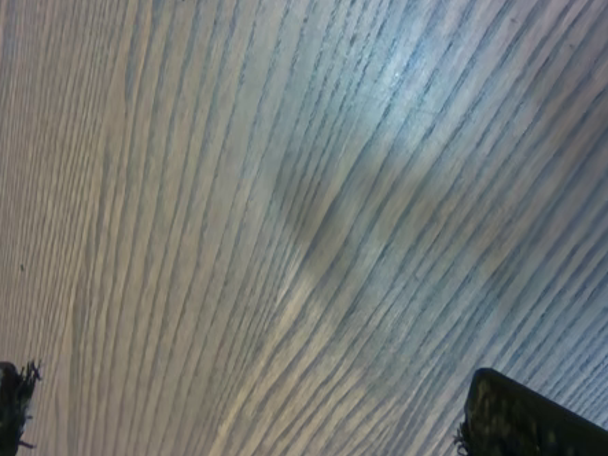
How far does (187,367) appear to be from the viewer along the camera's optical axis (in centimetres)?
24.7

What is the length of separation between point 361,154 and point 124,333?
0.583 feet

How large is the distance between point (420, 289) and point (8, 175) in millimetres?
252

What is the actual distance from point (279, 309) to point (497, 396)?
0.136 m

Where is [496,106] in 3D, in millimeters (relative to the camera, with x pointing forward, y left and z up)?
(162, -66, 42)

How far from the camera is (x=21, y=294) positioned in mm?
287

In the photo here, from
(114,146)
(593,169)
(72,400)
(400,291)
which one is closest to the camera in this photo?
(593,169)

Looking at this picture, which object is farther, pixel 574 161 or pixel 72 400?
pixel 72 400

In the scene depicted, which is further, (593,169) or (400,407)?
(400,407)

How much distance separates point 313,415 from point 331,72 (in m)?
0.162

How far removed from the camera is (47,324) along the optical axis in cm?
28.5

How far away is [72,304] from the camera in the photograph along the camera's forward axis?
0.269m

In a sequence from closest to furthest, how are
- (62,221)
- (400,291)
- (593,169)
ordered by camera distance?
(593,169) < (400,291) < (62,221)

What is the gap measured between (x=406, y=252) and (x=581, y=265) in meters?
0.058

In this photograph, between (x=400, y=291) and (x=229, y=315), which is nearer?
(x=400, y=291)

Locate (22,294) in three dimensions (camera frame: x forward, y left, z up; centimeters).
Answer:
(28.7, 19.4, -4.6)

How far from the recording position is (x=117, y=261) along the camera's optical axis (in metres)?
0.246

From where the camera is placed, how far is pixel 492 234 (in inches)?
6.83

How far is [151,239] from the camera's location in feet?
0.762

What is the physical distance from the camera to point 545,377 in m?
0.180

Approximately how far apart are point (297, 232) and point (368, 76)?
0.072 meters

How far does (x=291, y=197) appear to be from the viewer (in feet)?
0.648

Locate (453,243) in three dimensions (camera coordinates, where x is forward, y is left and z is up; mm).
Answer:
(179, -57, -6)
